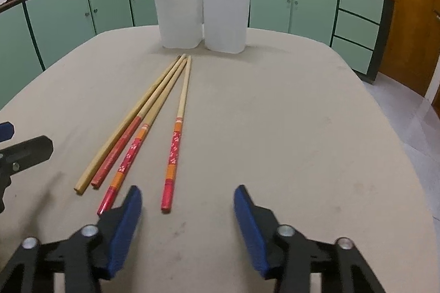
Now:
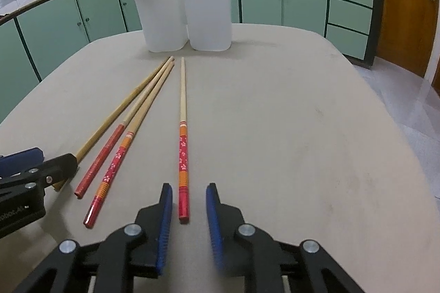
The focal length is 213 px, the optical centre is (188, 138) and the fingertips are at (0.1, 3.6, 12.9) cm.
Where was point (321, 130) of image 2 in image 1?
[328, 139]
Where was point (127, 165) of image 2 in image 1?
[141, 156]
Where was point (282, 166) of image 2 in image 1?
[292, 170]
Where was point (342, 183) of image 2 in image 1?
[345, 189]
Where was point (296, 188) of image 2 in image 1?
[305, 191]
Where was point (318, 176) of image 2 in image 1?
[324, 181]
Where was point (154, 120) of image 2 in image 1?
[168, 114]
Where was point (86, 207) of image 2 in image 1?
[100, 196]
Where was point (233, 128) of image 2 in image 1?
[247, 130]
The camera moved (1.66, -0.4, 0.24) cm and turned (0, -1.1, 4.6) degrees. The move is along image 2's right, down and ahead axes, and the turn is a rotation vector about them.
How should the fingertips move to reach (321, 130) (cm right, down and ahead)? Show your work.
Match in image 1: (328, 139)
Lens distortion: too large to triangulate
Depth: about 16.1 cm
Right of the camera: about 11.7 cm
Down from the camera: about -0.7 cm
From the fingertips = (right, down, depth) - fingertips = (11.7, -0.7, 16.1) - (0.1, 3.6, 12.9) = (11.6, -4.3, 3.2) cm
Between the fingers? no
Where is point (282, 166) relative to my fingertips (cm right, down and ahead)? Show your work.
Match in image 1: (292, 170)
Lens distortion: too large to triangulate
Depth: about 14.2 cm
Right of the camera: about 6.8 cm
Down from the camera: about 2.0 cm
From the fingertips = (right, down, depth) - fingertips = (6.8, 2.0, 14.2) - (0.1, 3.6, 12.9) = (6.7, -1.6, 1.3) cm
Between the fingers? no
